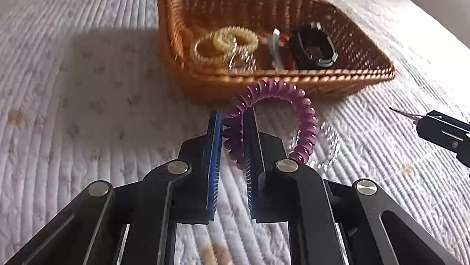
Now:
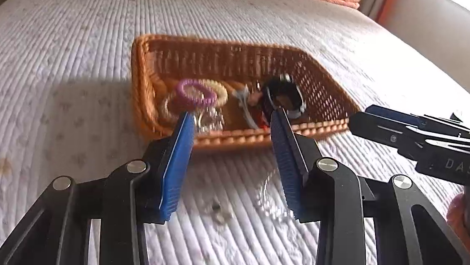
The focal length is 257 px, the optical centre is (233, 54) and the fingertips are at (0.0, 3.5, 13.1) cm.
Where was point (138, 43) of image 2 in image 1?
out of view
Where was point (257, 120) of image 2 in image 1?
[288, 67]
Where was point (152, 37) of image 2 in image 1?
out of view
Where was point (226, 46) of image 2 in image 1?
out of view
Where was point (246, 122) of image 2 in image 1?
[277, 68]
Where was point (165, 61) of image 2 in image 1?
[192, 8]
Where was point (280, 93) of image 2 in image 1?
[310, 44]
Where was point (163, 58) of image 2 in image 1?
[190, 6]
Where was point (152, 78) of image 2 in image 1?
[178, 25]
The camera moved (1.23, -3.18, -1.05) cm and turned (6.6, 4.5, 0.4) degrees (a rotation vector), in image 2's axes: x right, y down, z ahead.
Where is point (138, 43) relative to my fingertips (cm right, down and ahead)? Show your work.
Same point in image 1: out of view, so can't triangulate
Estimated depth: about 30.4 cm
Right of the camera: about -11.8 cm
Down from the camera: about -1.4 cm
From the fingertips = (right, down, depth) - fingertips = (-11.8, -1.4, 30.4) - (0.0, 3.5, 13.1) = (-11.8, -4.9, 17.3) cm
Would closing now pinch that exact spot? no
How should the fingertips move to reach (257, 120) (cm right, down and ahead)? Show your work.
Same point in image 1: (288, 67)
Lens distortion: too large to triangulate
Estimated depth: about 31.0 cm
Right of the camera: about 2.9 cm
Down from the camera: about 8.2 cm
From the fingertips = (right, down, depth) - fingertips = (2.9, 8.2, 31.0) - (0.0, 3.5, 13.1) = (2.9, 4.7, 17.9) cm
Would closing now pinch that exact spot? no
